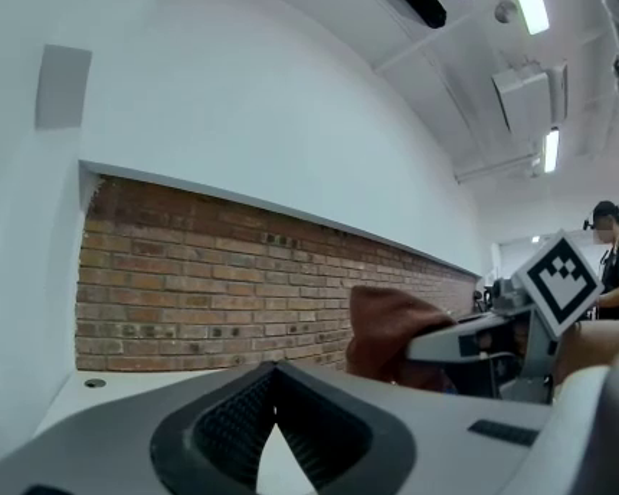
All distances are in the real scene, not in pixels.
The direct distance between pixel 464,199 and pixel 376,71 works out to 102 in.
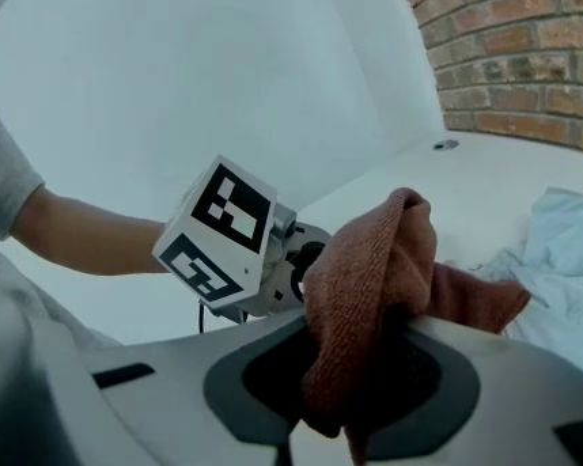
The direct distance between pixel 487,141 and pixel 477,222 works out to 12 in.
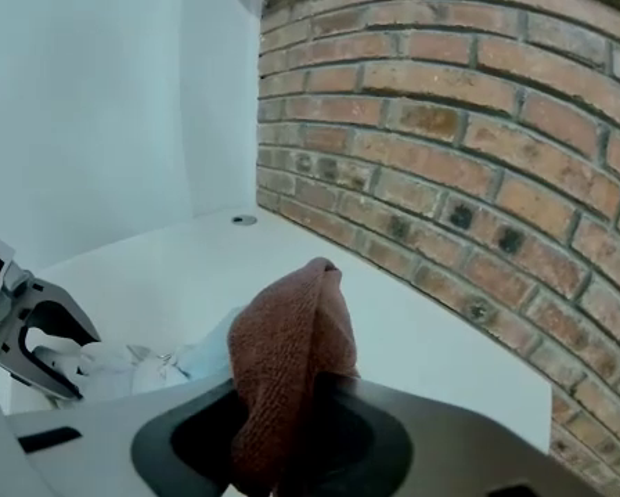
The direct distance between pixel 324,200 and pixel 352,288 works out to 8 in.
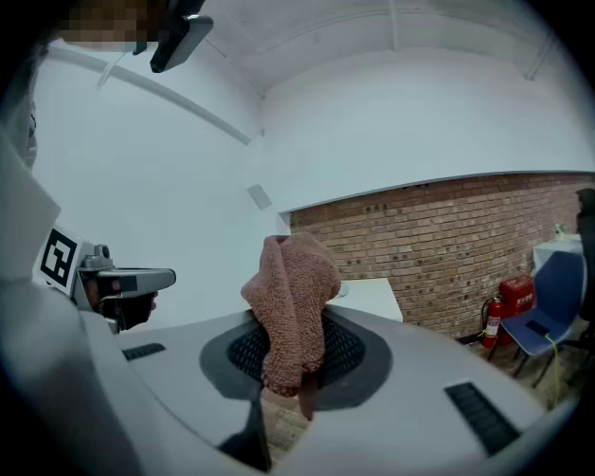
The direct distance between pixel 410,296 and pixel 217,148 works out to 81 in.
